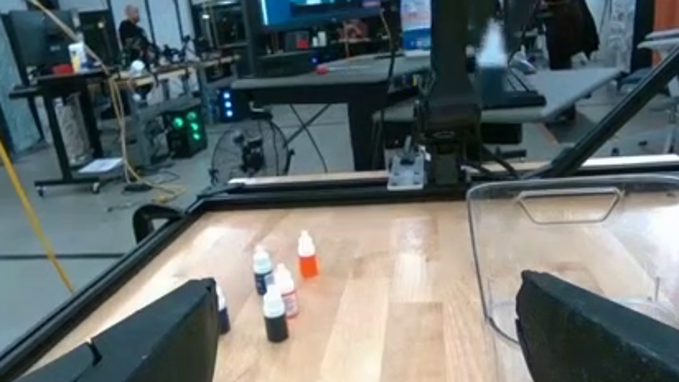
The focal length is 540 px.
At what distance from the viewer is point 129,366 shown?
0.067 m

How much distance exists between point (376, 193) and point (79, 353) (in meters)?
0.697

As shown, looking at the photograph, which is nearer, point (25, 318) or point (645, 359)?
point (645, 359)

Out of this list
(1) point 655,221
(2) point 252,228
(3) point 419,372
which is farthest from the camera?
(2) point 252,228

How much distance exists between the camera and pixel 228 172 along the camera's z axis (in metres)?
3.525

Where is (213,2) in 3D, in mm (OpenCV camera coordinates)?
(-1184, -1763, 4941)

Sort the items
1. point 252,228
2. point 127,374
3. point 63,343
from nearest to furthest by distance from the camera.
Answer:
point 127,374 < point 63,343 < point 252,228

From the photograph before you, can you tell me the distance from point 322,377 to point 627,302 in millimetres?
266

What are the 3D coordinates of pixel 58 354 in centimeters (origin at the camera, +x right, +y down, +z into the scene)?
(-24.9, 14.5, 45.7)

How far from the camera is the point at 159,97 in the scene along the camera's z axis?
4571 mm

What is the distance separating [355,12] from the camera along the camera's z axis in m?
1.479

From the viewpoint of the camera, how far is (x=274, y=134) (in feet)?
10.678

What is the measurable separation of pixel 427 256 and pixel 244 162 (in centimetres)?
292.4

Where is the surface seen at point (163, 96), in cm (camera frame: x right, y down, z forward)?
(-154.0, -82.8, 460.1)

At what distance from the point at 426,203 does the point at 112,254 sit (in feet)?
7.967

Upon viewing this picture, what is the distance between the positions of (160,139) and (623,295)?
172.73 inches

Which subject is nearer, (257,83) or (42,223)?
(257,83)

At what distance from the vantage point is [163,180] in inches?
155.85

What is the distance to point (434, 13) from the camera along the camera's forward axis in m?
0.657

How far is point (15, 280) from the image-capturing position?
2.560 metres

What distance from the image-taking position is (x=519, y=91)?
101.5 centimetres

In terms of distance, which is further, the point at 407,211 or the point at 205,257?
the point at 407,211
